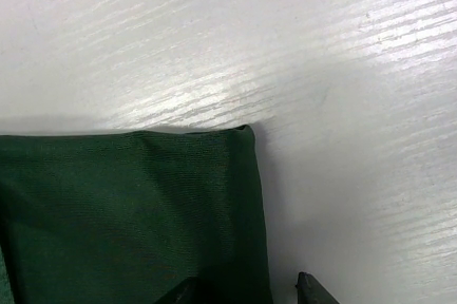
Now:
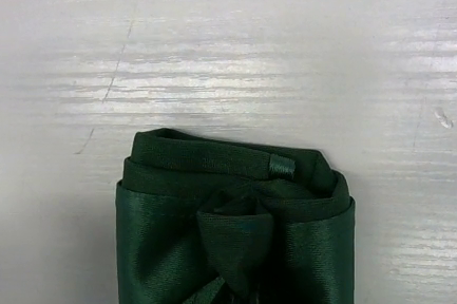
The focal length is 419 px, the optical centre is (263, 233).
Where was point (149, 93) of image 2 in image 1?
out of view
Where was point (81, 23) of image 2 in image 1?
out of view
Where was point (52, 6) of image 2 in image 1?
out of view
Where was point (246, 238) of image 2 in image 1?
moved
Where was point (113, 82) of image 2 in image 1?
out of view
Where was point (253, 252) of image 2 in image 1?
moved
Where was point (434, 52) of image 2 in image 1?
out of view
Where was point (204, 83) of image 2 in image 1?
out of view
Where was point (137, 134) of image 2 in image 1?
out of view
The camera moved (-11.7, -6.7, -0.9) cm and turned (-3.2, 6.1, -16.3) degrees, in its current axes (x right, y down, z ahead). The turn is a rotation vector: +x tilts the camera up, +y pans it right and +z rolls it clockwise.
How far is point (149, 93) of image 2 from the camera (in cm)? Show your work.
Match in image 1: out of view, so can't triangulate
Estimated depth ≈ 14.1 cm
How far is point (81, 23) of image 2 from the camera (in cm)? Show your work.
Match in image 1: out of view, so can't triangulate
Estimated depth ≈ 13.7 cm
